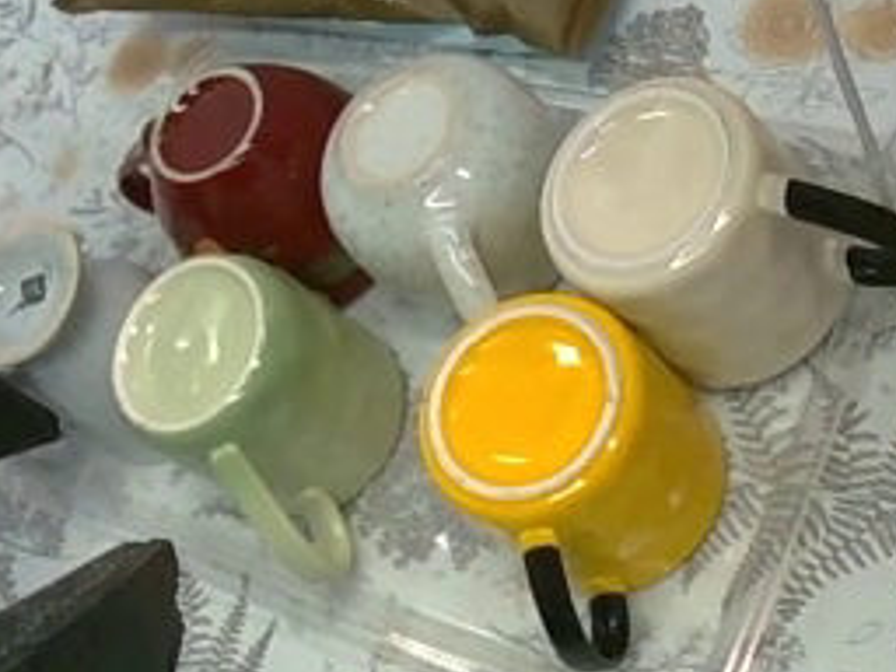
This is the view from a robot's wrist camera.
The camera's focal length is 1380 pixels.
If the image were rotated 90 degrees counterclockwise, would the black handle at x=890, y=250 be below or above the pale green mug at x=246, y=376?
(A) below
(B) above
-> B
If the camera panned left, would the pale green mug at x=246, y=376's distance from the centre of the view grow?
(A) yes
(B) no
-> B
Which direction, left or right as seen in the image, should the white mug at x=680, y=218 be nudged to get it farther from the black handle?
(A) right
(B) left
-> B
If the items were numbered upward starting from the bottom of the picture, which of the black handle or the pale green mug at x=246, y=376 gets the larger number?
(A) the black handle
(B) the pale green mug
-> A
